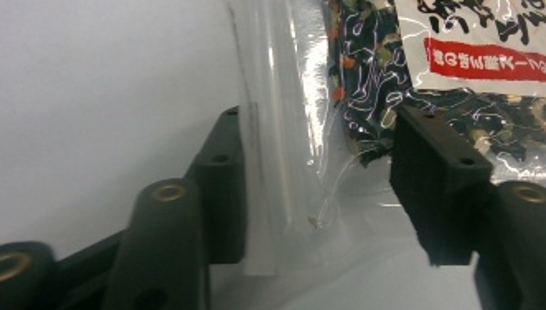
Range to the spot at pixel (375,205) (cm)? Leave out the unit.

10.5

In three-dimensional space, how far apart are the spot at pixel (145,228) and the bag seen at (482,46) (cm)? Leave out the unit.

12.6

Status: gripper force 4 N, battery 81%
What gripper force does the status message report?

The reported gripper force is 4 N.

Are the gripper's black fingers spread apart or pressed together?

The black fingers are spread apart.

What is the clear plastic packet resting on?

a plain pale surface

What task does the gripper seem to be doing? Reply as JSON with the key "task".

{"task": "grasping a plastic food packet"}

